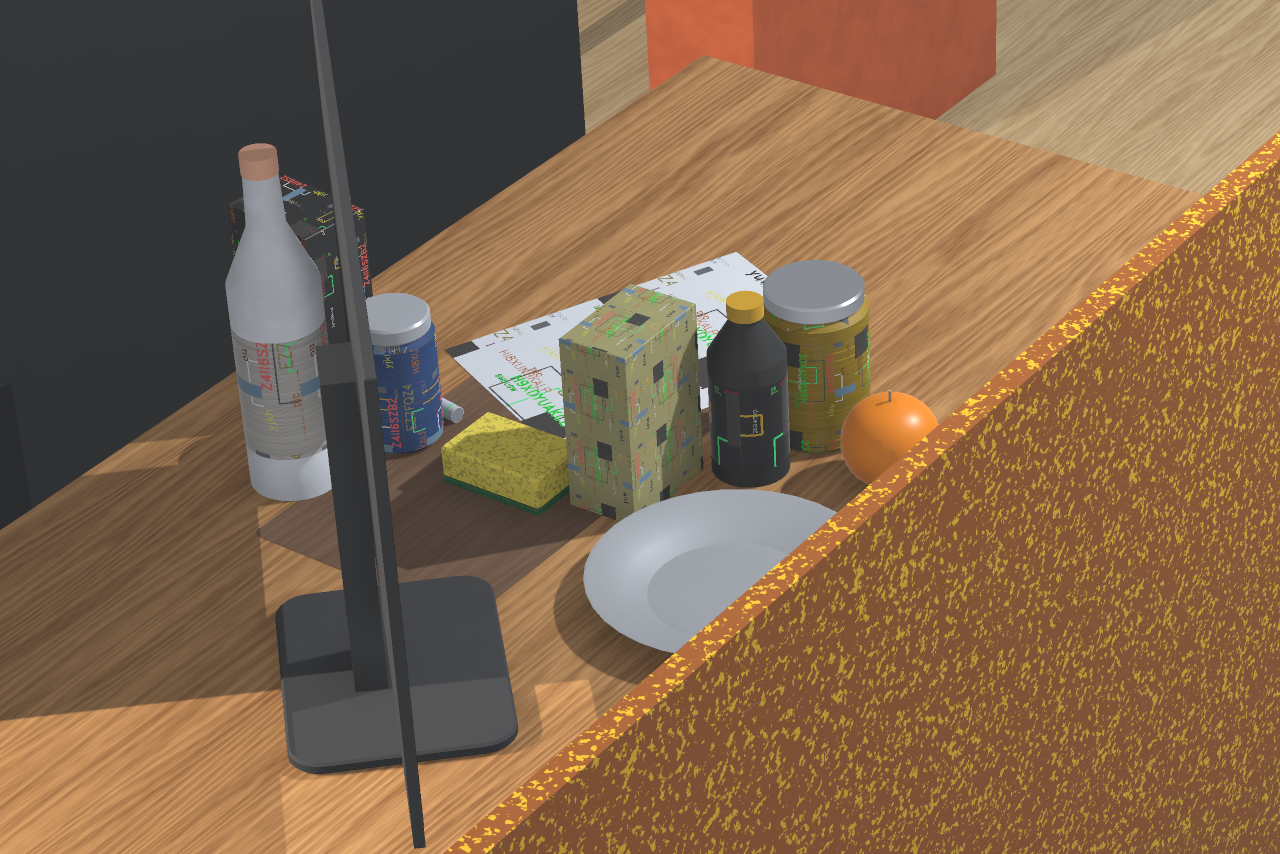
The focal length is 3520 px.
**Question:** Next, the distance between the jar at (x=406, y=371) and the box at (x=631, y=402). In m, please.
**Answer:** approx 0.22 m

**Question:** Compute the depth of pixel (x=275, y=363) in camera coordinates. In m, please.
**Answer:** Approximately 2.80 m.

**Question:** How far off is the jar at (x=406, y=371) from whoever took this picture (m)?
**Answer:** I'd say 2.87 m.

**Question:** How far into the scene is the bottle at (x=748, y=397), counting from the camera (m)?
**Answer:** About 2.81 m from the camera.

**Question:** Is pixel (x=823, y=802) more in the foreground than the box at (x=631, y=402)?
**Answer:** Yes.

